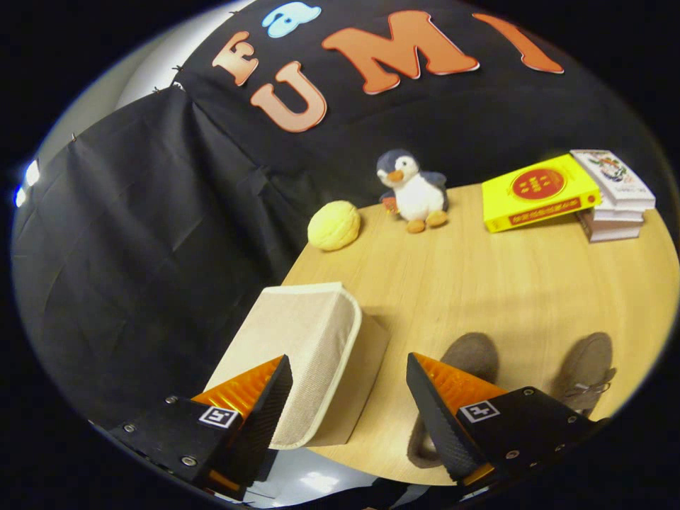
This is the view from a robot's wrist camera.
> Let me know whether the yellow book at pixel (537, 191) is farther from the camera than 7 in. (yes/no)
yes
> Camera-to-pixel (438, 321) range? (in inches)
Maybe 14.3 in.
> is the yellow round plush at pixel (333, 225) behind the wooden table at pixel (508, 282) depth-wise
(yes/no)
yes
> Measure the wooden table at pixel (508, 282) to the yellow round plush at pixel (333, 225), straight line. (in inches)
Close to 19.3 in.
> Can you tell how far pixel (381, 374) is from the camera? (in inches)
13.6 in.
> is the beige fabric storage box at pixel (302, 346) further away than 8 in from cam
(yes/no)
yes
